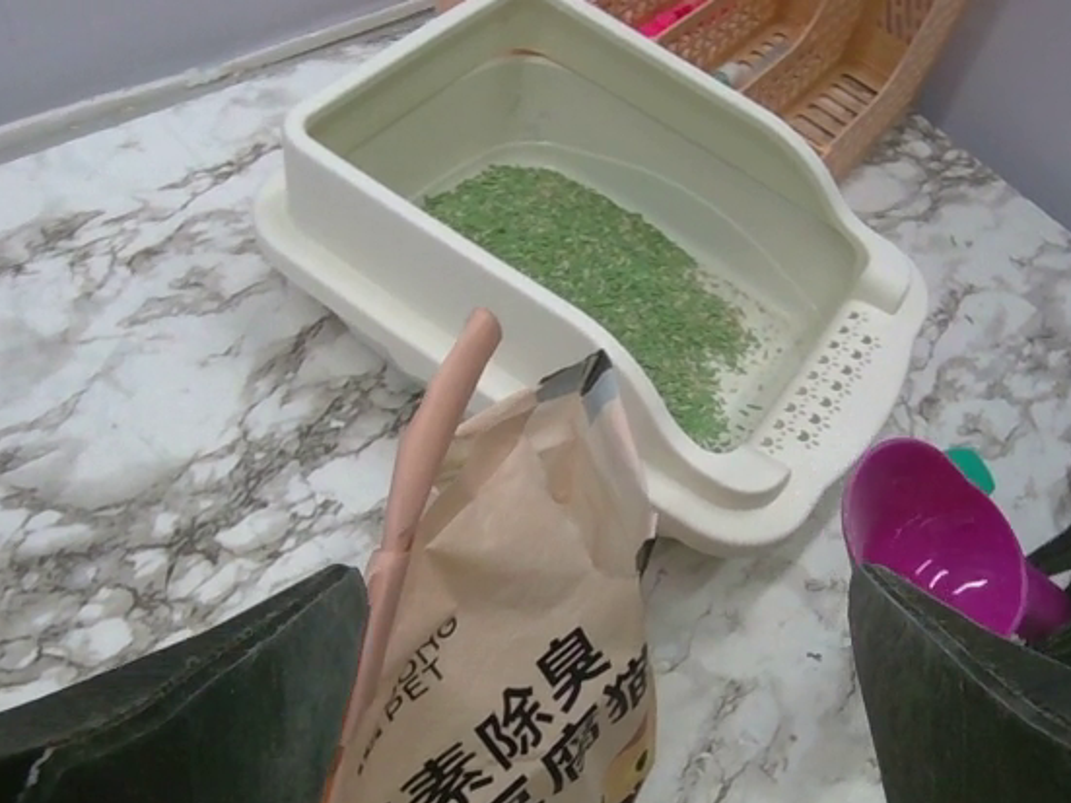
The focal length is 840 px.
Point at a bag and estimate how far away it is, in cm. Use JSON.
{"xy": [496, 757], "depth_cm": 25.8}
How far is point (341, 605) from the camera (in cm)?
13.5
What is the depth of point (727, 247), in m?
0.646
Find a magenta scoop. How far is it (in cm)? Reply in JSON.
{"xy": [926, 525], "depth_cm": 28.3}
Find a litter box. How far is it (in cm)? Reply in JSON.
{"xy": [519, 82], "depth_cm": 62.6}
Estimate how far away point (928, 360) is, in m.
0.665
